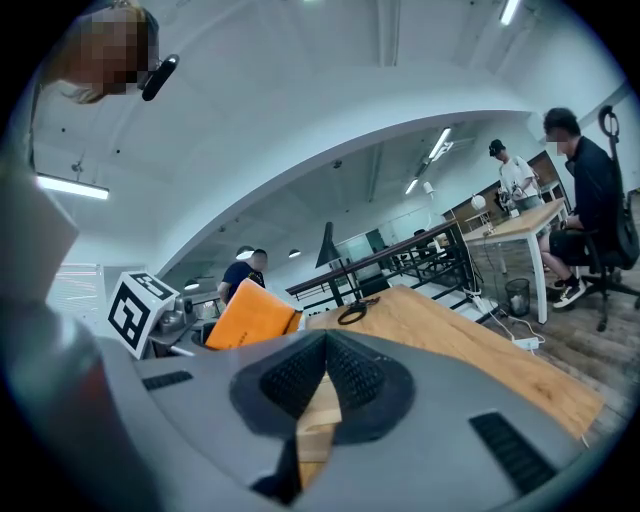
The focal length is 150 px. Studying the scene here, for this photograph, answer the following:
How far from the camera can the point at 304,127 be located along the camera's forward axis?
140.1cm

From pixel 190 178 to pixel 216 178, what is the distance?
2.439ft

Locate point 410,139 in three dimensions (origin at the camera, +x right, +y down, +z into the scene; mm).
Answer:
(2224, -2972, 3023)

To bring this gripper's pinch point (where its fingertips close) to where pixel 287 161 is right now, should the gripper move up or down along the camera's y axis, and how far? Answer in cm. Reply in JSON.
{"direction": "up", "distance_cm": 102.0}

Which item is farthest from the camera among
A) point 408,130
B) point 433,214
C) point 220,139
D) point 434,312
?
point 433,214

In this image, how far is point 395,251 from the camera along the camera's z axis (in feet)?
4.458

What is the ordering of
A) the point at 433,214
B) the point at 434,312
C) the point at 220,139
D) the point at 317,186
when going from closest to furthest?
1. the point at 434,312
2. the point at 220,139
3. the point at 317,186
4. the point at 433,214

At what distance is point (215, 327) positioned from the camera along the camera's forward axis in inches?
5.06

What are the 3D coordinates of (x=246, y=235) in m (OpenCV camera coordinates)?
(-2.587, -0.637, 4.685)

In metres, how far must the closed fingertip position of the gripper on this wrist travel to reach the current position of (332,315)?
0.820

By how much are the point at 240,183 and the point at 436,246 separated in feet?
7.032

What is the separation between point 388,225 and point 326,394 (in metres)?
6.485

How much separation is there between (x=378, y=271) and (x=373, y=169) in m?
4.506

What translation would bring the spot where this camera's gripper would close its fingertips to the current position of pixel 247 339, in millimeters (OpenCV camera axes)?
(-68, 31, 21)

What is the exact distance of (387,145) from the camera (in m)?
3.155

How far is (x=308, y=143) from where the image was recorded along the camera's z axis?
4.485ft

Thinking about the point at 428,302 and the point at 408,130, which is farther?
the point at 408,130

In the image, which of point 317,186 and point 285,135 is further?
point 317,186

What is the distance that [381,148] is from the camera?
3160 mm

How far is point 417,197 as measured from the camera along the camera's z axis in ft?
18.489

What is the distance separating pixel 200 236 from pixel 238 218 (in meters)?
2.162

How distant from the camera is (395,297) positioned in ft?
2.297

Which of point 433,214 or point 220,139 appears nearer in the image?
point 220,139

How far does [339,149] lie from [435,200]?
629.5 centimetres

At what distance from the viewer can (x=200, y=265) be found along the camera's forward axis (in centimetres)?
445.6

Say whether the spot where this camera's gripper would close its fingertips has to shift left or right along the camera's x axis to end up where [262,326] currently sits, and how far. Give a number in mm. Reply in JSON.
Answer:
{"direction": "left", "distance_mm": 54}

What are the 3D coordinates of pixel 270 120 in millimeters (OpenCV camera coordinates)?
(-690, -1727, 1504)
